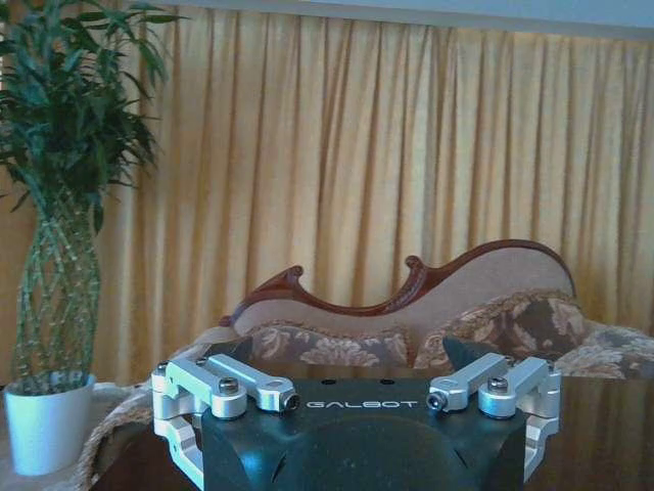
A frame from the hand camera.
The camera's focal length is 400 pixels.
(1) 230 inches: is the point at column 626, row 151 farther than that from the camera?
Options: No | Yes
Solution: No
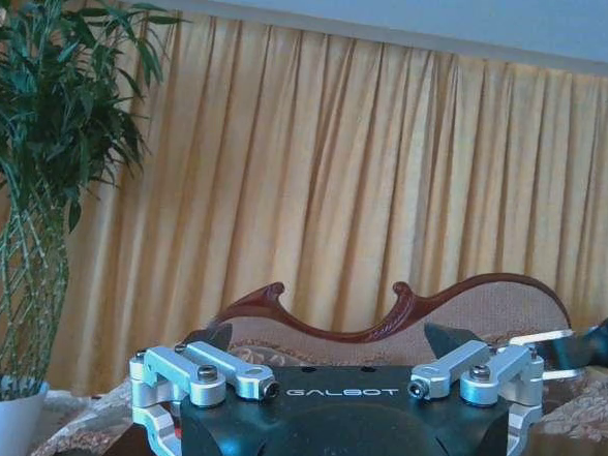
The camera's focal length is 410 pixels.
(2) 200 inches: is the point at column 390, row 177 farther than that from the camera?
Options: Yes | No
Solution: No
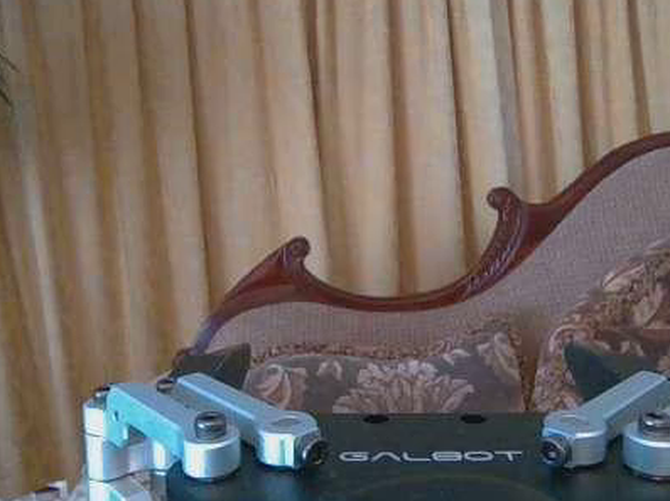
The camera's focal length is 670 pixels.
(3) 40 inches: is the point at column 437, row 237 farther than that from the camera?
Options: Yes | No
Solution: Yes
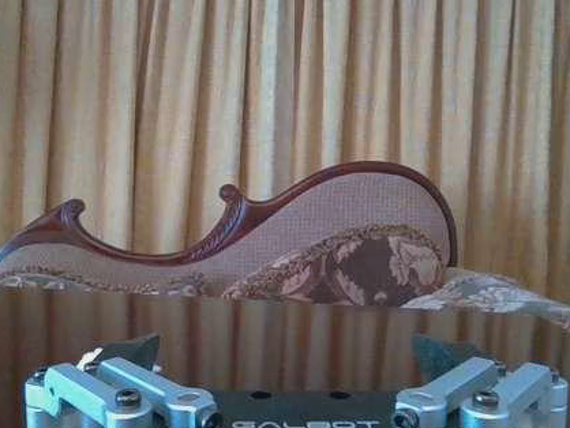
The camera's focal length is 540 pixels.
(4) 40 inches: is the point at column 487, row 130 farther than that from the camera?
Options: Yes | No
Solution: Yes
